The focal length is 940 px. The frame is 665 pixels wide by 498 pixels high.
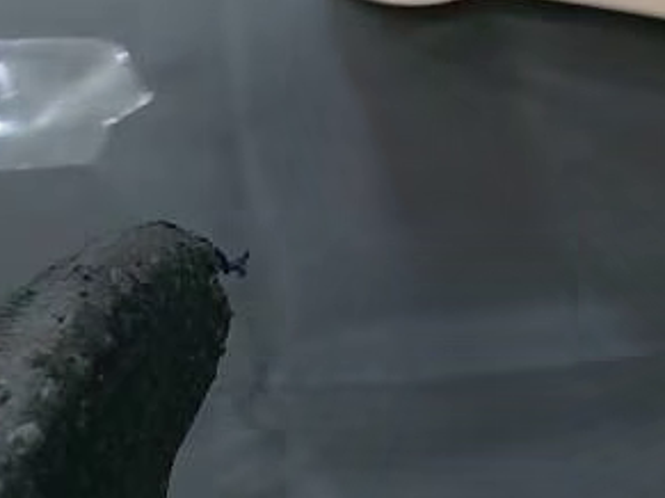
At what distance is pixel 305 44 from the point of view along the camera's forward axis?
275mm

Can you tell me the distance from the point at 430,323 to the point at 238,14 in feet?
0.432

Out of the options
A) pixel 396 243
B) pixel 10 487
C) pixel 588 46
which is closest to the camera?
pixel 10 487

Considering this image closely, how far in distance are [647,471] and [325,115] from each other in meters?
0.125

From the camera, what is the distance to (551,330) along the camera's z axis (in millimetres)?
200

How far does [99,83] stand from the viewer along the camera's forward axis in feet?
0.851

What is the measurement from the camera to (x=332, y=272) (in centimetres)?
21.1

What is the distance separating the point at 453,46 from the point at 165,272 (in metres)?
0.203

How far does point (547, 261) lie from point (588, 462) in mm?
52

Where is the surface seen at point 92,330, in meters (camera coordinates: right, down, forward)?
(-0.019, 0.006, 0.076)

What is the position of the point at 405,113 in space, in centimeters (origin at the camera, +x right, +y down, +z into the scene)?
(2.0, -3.7, 25.2)

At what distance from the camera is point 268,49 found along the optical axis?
273mm

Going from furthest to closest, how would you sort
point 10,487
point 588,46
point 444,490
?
point 588,46 > point 444,490 > point 10,487

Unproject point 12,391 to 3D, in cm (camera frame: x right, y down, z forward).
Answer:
(-2.2, 1.0, 6.9)

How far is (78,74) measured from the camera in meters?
0.262

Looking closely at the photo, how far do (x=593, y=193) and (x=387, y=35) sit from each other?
0.281ft

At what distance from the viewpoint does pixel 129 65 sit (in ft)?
0.868

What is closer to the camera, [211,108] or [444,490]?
[444,490]

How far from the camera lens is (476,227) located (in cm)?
22.1

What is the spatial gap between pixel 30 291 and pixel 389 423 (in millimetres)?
111

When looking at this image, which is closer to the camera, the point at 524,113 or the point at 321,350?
the point at 321,350

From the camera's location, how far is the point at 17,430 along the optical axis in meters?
0.067

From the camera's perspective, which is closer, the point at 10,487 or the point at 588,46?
the point at 10,487
